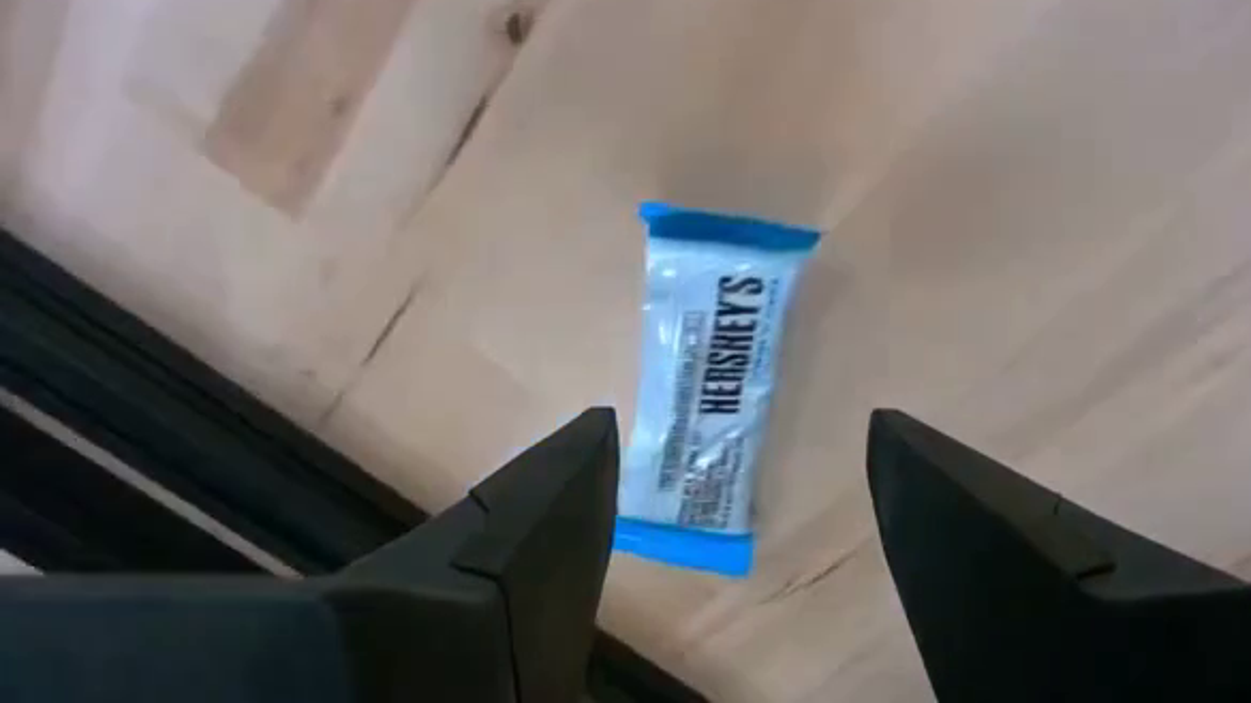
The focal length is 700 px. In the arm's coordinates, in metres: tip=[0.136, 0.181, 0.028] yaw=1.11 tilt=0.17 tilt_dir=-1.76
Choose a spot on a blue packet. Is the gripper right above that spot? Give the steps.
Blue packet: at (723, 261)
Spot straight below the gripper: (765, 364)
Offset right in the picture ≈ -0.008 m
Offset up in the picture ≈ 0.021 m
Picture right, in the arm's axes = (cos(yaw), sin(yaw)) = (cos(1.11), sin(1.11)) = (0.445, 0.896)
Picture up, in the arm's axes = (-sin(yaw), cos(yaw)) = (-0.896, 0.445)
Move = offset right × picture right + offset up × picture up = -0.008 × (0.445, 0.896) + 0.021 × (-0.896, 0.445) = (-0.022, 0.002) m
Goal = tip + move = (0.136, 0.181) + (-0.022, 0.002) = (0.114, 0.183) m
Distance to move = √((-0.022)² + 0.002²) = 0.022 m
Lined up (within 0.02 m)? 0.022 ≥ 0.02, so no
